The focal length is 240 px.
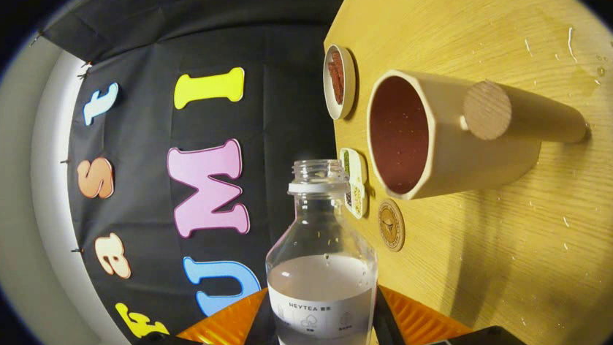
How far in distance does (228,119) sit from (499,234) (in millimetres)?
829

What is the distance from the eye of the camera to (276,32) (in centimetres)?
85.1

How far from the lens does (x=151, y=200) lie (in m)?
0.762

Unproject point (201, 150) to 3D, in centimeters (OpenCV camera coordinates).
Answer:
(-36.9, -9.5, 78.1)

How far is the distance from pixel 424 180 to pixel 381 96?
7.4cm

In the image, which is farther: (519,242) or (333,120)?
(333,120)

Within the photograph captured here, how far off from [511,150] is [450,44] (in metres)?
0.187

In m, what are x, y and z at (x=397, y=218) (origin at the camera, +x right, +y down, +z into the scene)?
(0.139, 0.079, 0.341)

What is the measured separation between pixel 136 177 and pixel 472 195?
3.321 feet

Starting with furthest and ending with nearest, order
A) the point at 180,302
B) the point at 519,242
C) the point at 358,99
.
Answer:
the point at 180,302 → the point at 358,99 → the point at 519,242

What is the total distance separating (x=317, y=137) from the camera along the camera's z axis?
79.9cm

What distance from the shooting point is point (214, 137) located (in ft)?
2.580

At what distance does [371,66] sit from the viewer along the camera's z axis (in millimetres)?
429

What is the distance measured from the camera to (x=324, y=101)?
817 millimetres

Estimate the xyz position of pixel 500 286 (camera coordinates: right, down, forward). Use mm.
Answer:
(162, 106, 128)

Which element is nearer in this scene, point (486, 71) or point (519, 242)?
point (519, 242)

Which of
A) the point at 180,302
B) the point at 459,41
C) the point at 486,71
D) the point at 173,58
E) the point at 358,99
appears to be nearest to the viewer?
the point at 486,71

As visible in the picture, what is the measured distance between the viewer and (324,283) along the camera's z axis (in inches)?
3.82

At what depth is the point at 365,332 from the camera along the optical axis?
10.1 centimetres

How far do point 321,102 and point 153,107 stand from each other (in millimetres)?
677

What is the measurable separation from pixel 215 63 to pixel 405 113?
3.044 feet

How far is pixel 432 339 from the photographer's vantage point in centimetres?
6.5

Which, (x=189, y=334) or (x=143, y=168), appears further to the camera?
(x=143, y=168)
